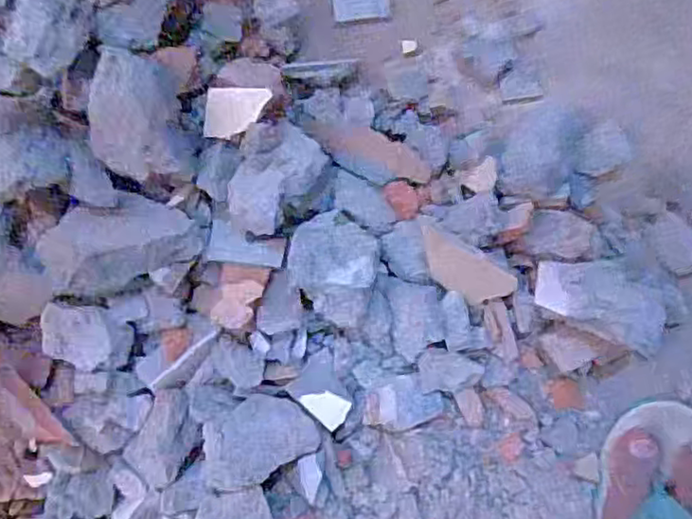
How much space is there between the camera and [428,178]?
17.78 inches

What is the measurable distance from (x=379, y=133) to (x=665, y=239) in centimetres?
22.3

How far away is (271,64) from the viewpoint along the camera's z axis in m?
0.456

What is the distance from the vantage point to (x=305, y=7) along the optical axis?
18.59 inches

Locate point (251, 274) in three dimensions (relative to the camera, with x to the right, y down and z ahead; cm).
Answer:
(-6.0, 0.9, 42.6)

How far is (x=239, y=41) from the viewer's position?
0.454 meters

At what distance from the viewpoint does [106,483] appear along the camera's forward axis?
1.442ft

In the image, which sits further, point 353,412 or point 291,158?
point 353,412

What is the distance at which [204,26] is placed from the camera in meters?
0.446

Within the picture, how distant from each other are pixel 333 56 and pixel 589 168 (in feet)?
0.664

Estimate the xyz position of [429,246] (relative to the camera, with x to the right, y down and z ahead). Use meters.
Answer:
(0.058, -0.009, 0.444)

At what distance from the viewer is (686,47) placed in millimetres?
452

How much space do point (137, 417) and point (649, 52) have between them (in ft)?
1.442

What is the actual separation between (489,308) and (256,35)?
0.252 meters

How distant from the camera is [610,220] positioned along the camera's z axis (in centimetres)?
46.0

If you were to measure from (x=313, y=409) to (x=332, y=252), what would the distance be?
11.1 centimetres

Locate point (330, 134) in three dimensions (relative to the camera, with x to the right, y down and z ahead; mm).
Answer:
(-10, -88, 452)

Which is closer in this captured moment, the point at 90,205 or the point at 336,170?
the point at 90,205

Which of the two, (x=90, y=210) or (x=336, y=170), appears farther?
(x=336, y=170)

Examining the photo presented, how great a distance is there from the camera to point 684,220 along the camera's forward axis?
448 mm

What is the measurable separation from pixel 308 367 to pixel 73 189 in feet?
0.608
